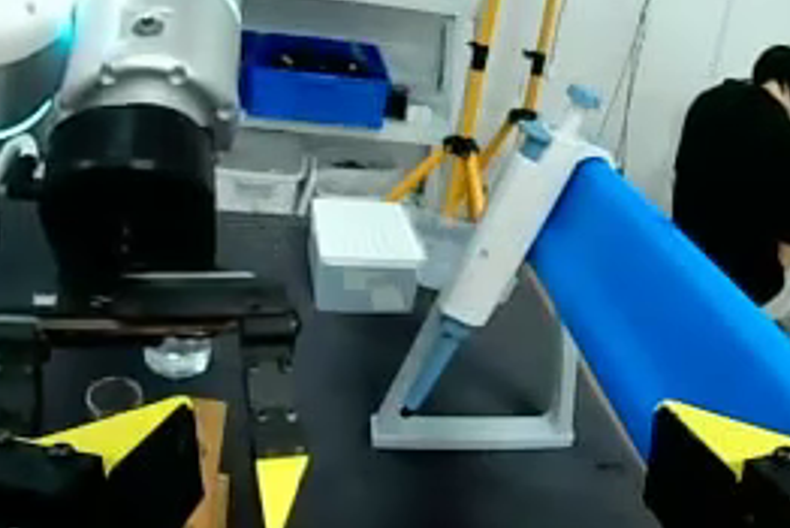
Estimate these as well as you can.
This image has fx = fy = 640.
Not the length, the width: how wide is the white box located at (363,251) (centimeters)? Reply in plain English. In reality, the white box located at (363,251) is 11.6cm wide.
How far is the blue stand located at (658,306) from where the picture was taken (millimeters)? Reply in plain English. The camera sees the blue stand located at (658,306) at a depth of 233mm.
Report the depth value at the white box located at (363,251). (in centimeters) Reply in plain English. The estimated depth of the white box located at (363,251) from the camera is 61.6cm.
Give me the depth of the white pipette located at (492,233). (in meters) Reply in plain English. The white pipette located at (492,233) lies at roughly 0.337m from the camera.
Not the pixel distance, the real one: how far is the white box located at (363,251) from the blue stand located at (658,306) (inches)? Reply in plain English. Measured point to point, the white box located at (363,251) and the blue stand located at (658,306) are 16.3in apart.
